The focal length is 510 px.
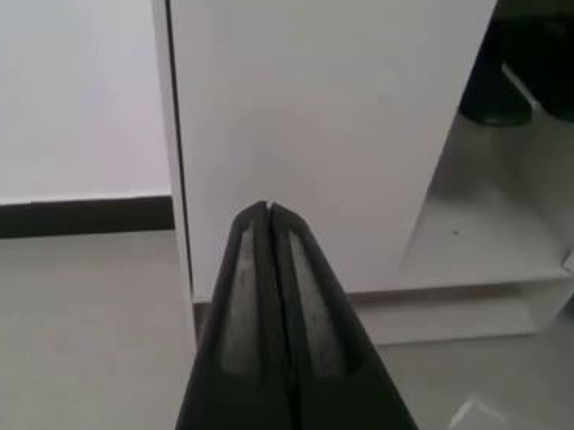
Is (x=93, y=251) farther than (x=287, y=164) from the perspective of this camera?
Yes

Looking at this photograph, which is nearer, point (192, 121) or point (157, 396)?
point (192, 121)

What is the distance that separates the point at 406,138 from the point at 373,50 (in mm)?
93

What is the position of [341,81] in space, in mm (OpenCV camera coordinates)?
(40, -103, 407)

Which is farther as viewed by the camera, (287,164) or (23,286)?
(23,286)

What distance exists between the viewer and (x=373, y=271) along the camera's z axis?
0.576 meters

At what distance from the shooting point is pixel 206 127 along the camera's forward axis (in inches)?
16.02

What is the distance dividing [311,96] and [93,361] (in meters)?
0.461

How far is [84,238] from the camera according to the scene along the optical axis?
79.4 centimetres

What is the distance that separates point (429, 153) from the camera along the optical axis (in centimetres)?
47.7

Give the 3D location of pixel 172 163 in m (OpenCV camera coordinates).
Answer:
(-0.095, -0.043, 0.417)

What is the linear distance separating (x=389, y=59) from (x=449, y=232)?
13.30 inches

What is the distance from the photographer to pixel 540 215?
0.716 m

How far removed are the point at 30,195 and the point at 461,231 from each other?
2.023 ft

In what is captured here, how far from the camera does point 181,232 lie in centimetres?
47.3

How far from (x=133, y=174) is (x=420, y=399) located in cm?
50.4

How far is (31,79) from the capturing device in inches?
24.75

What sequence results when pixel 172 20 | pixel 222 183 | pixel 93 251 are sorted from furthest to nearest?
pixel 93 251 > pixel 222 183 > pixel 172 20

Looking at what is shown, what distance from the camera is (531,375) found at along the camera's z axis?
701 millimetres

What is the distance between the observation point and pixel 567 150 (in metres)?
0.663

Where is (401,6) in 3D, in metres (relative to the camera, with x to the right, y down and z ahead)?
(0.079, -0.146, 0.377)

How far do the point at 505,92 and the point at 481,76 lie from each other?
29 mm

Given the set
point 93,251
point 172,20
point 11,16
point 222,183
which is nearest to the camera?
point 172,20
